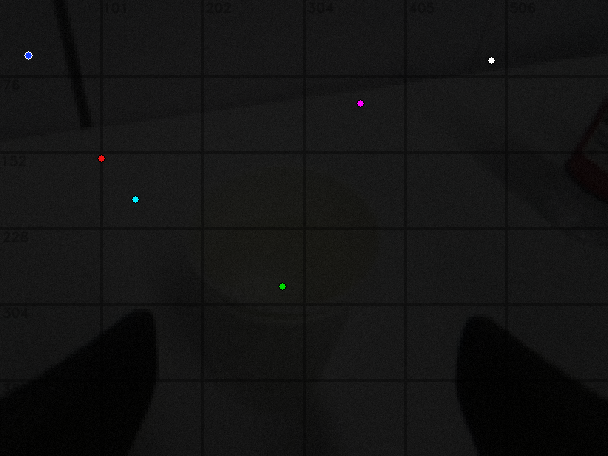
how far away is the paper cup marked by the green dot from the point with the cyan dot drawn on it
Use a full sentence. The Euclidean distance from the point with the cyan dot drawn on it to the paper cup marked by the green dot measures 11.6 cm.
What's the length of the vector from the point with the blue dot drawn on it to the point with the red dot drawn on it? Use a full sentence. The 3D distance between the point with the blue dot drawn on it and the point with the red dot drawn on it comes to 7.7 cm.
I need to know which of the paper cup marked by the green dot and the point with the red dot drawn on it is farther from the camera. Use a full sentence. Measured from the camera, the farther of the paper cup marked by the green dot and the point with the red dot drawn on it is the point with the red dot drawn on it.
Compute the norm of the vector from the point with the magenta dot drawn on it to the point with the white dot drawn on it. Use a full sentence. The straight-line distance between the point with the magenta dot drawn on it and the point with the white dot drawn on it is 19.4 cm.
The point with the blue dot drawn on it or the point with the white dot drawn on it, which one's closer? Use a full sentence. When the point with the white dot drawn on it and the point with the blue dot drawn on it are compared by distance to the camera, the closer is the point with the blue dot drawn on it.
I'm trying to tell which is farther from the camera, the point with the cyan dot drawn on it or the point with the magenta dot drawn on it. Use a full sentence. Between the point with the cyan dot drawn on it and the point with the magenta dot drawn on it, the greater distance from the camera belongs to the point with the magenta dot drawn on it.
